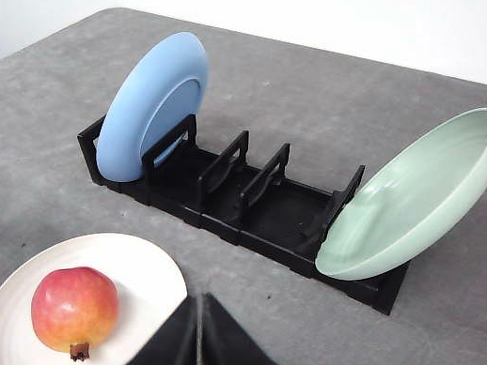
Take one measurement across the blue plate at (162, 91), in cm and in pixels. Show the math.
Physical span ≈ 18.0 cm
Opposite edges: (99, 166), (202, 47)
Apparent span = √((202 − 99)² + (166 − 47)²) = 157 px
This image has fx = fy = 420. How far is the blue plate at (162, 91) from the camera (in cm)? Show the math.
Depth = focal length × physical span ÷ apparent span = 420 × 18.0 ÷ 157 = 48.2 cm
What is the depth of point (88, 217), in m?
0.54
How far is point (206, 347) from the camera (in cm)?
9.6
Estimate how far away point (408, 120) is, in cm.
62.3
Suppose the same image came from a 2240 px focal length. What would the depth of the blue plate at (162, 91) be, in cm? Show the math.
Depth = focal length × physical span ÷ apparent span = 2240 × 18.0 ÷ 157 = 256.8 cm
